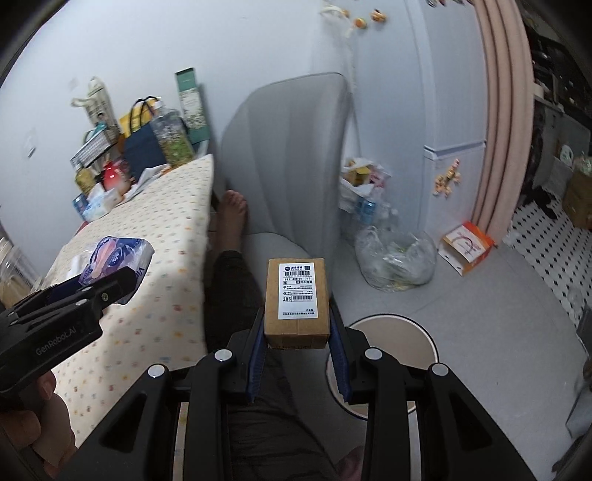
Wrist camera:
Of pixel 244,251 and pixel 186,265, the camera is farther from pixel 244,251.
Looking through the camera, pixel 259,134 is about 0.567 m away.
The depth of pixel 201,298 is 0.265 m.
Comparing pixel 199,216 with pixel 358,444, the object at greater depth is pixel 358,444.
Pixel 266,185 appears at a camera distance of 0.640 m.
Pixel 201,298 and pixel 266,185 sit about 0.455 m from each other.
